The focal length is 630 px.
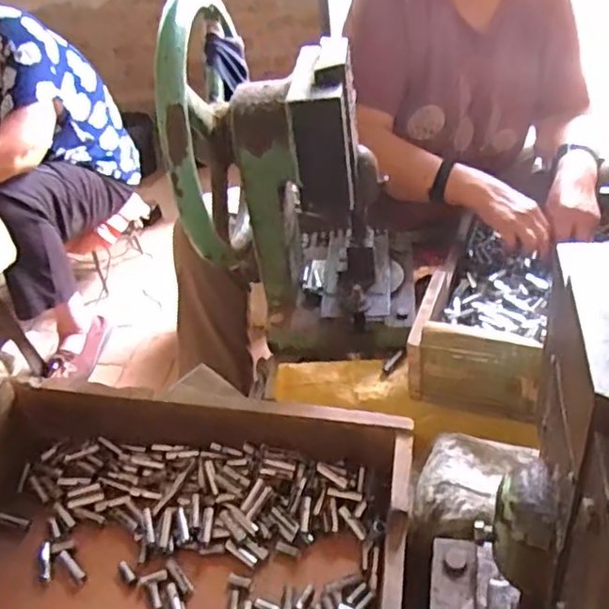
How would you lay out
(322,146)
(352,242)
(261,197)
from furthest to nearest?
(352,242)
(261,197)
(322,146)

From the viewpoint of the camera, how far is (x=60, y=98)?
1.543 m

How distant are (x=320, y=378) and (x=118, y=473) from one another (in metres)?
0.290

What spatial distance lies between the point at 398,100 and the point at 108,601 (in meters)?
0.880

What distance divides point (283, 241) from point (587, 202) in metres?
0.474

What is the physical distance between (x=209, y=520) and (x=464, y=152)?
0.804 metres

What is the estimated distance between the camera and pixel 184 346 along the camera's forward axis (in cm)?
120.2

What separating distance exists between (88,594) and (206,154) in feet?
1.739

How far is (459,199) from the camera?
0.990m

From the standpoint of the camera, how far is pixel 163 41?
0.717 meters

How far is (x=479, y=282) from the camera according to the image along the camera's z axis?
0.944m

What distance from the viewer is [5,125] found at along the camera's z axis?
1.475m

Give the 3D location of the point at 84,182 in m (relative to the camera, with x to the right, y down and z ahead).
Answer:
(-0.575, -0.320, 1.655)

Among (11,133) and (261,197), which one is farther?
(11,133)

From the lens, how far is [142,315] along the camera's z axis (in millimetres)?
1841

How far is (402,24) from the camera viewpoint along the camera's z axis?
1.059 m

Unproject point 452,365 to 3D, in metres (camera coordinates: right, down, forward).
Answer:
(0.181, 0.075, 0.765)

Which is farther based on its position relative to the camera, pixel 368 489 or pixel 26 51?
pixel 26 51

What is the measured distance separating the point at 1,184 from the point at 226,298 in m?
0.594

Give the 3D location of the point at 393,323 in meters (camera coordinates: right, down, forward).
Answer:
(0.130, 0.027, 0.911)

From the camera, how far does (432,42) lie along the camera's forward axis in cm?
107.7

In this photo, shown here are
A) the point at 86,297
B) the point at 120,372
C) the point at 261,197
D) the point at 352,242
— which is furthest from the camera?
the point at 86,297

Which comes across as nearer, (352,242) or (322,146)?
(322,146)
